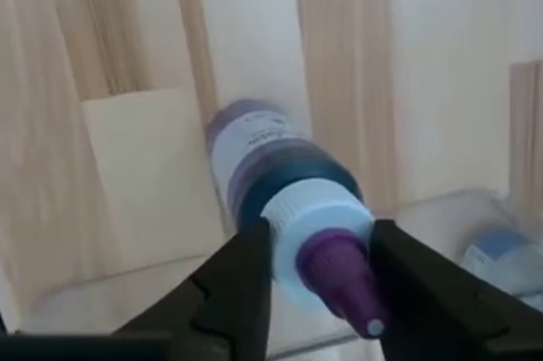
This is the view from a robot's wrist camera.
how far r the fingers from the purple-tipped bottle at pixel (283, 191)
0.5 inches
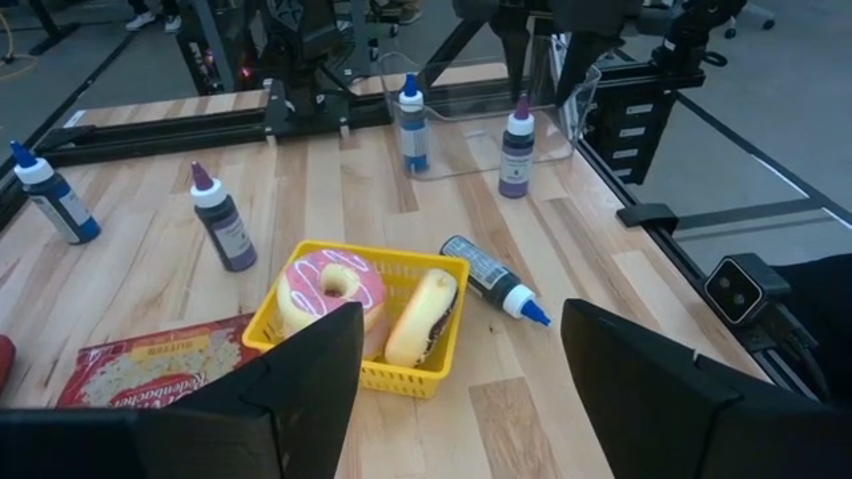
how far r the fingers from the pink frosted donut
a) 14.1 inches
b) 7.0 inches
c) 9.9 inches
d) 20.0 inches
c)
